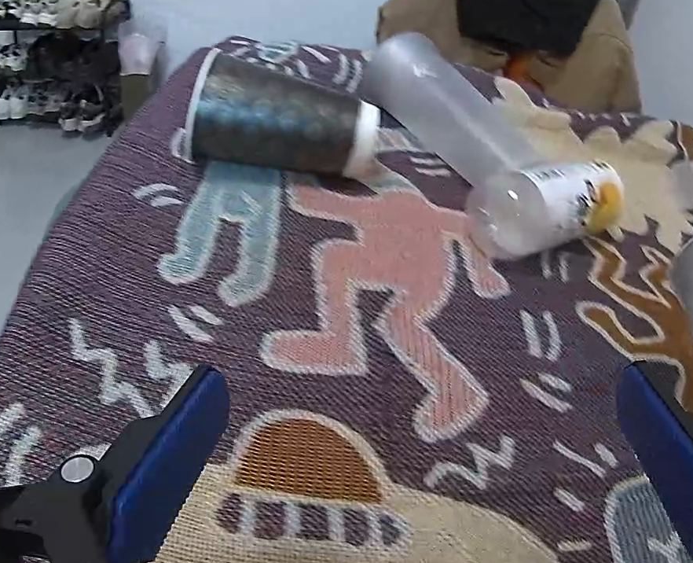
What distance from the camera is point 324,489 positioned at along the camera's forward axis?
20.9 centimetres

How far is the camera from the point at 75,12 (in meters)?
1.31

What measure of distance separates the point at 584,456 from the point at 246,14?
177.5 centimetres

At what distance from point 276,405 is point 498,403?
12.0cm

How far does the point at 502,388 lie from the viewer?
26.1cm

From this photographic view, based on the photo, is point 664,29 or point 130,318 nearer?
point 130,318

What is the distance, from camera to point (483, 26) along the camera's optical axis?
89.6 cm

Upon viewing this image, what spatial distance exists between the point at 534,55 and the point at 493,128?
660mm

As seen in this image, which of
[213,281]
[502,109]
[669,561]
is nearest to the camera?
[669,561]

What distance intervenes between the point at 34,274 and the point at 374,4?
163.3cm

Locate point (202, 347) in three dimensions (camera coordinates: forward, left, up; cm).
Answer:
(25.4, 7.9, -3.7)

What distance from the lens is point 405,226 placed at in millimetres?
352

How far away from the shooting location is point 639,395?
93mm

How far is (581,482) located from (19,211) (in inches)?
67.40

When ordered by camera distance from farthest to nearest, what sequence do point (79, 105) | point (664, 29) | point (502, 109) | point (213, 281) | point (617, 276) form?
point (79, 105) → point (664, 29) → point (502, 109) → point (617, 276) → point (213, 281)

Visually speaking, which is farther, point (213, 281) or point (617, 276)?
point (617, 276)

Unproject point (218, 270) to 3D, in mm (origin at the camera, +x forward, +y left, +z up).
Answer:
(294, 80, 6)

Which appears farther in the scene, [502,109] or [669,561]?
[502,109]

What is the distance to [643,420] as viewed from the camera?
0.295ft

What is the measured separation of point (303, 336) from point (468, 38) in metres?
0.91

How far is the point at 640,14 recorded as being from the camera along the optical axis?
1377 mm

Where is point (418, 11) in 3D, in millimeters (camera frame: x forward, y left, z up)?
(929, -143, 587)

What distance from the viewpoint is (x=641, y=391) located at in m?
0.09
